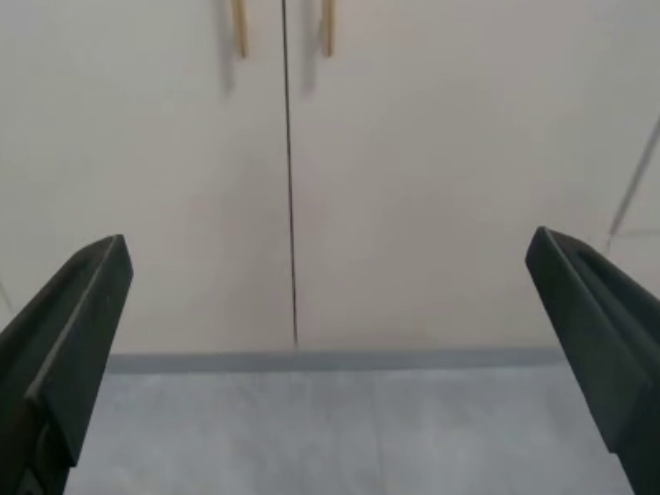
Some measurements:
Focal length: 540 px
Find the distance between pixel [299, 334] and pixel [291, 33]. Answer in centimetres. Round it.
37 cm
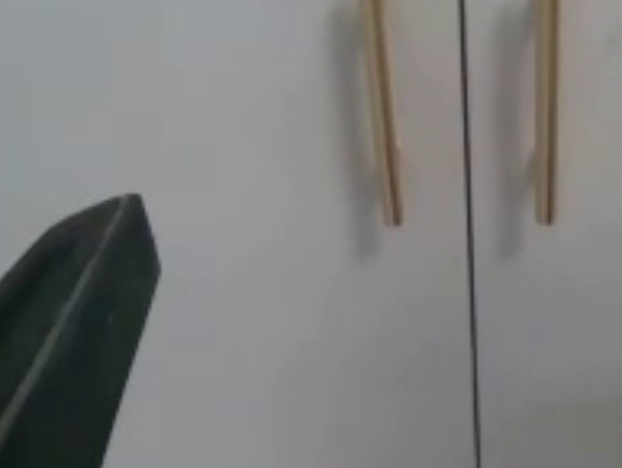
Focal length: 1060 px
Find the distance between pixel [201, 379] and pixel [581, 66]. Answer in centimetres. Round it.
28 cm
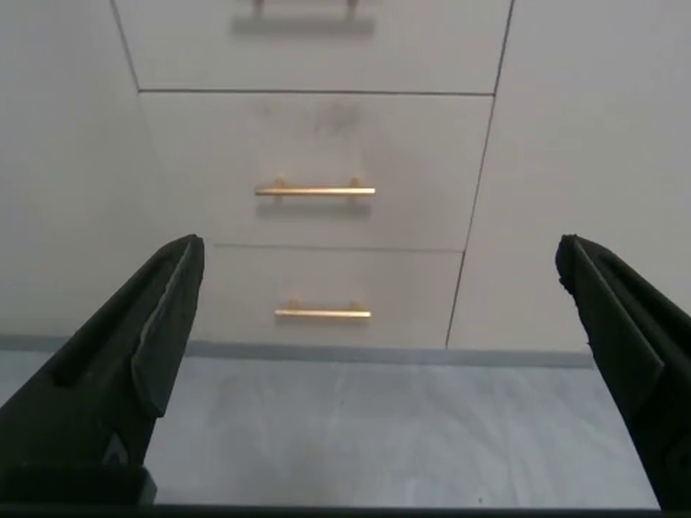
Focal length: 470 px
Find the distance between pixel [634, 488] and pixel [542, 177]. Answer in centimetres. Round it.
50 cm
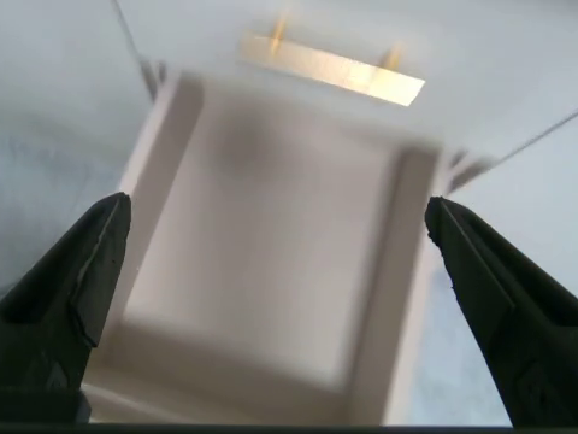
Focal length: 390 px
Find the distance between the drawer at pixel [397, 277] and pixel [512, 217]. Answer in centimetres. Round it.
14 cm
